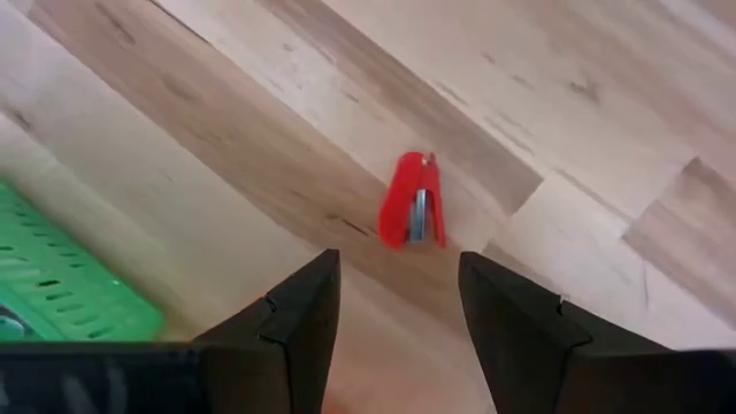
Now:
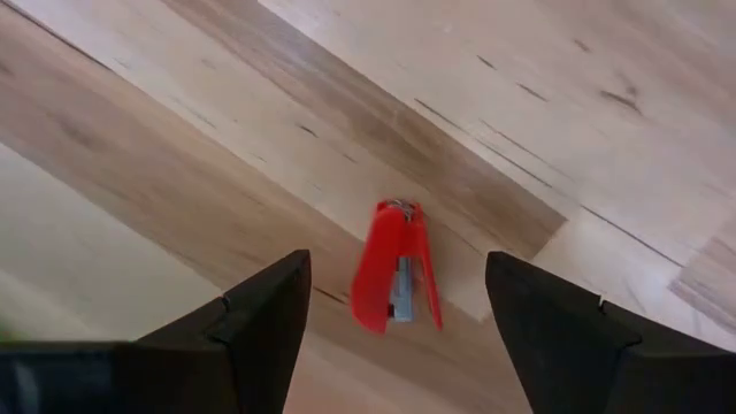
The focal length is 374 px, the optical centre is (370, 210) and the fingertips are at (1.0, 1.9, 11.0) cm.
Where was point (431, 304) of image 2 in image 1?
[438, 237]
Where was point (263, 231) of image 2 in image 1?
[310, 173]
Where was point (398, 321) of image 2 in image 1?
[413, 243]
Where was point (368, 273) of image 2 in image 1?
[391, 207]
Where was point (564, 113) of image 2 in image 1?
[544, 98]
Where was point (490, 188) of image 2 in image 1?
[486, 150]
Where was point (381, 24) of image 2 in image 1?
[414, 26]
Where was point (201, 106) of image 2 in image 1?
[275, 75]
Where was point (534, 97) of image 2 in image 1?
[523, 85]
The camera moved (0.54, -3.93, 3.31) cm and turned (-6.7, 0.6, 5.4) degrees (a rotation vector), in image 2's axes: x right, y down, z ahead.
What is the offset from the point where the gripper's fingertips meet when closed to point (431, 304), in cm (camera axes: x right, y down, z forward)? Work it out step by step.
Same point in image 1: (438, 237)
Lens distortion: small
Without the rotation = (438, 237) rotated by (6.7, -0.6, -5.4) degrees = (434, 187)
Shift in y = 187 − 304 = -117 px
Pixels from centre = 187 − 210 = -23 px
Depth = (focal length × move down − pixels from centre × move ahead) ÷ shift = (374 × (-3.93) − (-23) × 3.31) ÷ (-117) = (-1469.82 − (-76.13)) ÷ (-117) = -1393.69 ÷ (-117) = 11.9 cm
Right of the camera = (x − centre x) × depth ÷ focal length = (431 − 370) × 11.9 ÷ 374 = 1.9 cm
Down from the camera = (y − centre y) × depth ÷ focal length = (304 − 210) × 11.9 ÷ 374 = 3.0 cm
From the fingertips = (right, down, depth) − fingertips = (1.9, 3.0, 11.9) − (1.0, 1.9, 11.0) = (0.9, 1.1, 0.9) cm
If I closed now, would that point be between the fingertips? maybe
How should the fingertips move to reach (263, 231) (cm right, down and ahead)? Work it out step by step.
Same point in image 1: (310, 173)
Lens distortion: small
Without the rotation = (310, 173) rotated by (6.7, -0.6, -5.4) degrees = (300, 134)
Shift in y = 134 − 231 = -97 px
Pixels from centre = 134 − 210 = -76 px
Depth = (focal length × move down − pixels from centre × move ahead) ÷ shift = (374 × (-3.93) − (-76) × 3.31) ÷ (-97) = (-1469.82 − (-251.56)) ÷ (-97) = -1218.26 ÷ (-97) = 12.6 cm
Right of the camera = (x − centre x) × depth ÷ focal length = (263 − 370) × 12.6 ÷ 374 = -3.6 cm
Down from the camera = (y − centre y) × depth ÷ focal length = (231 − 210) × 12.6 ÷ 374 = 0.7 cm
From the fingertips = (right, down, depth) − fingertips = (-3.6, 0.7, 12.6) − (1.0, 1.9, 11.0) = (-4.6, -1.2, 1.6) cm
If I closed now, would that point be between the fingertips? no
